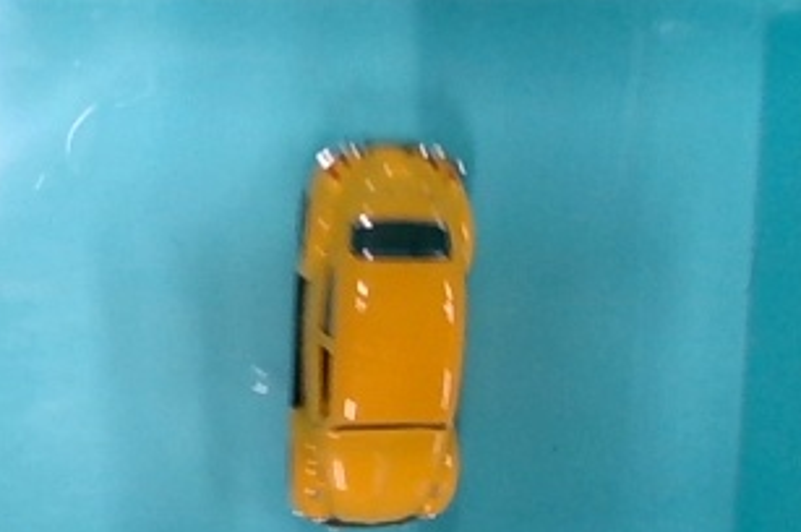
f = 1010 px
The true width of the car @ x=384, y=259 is 4.1 centimeters.
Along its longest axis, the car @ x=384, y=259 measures 9.4 centimeters.
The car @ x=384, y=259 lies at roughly 24.1 centimeters from the camera.
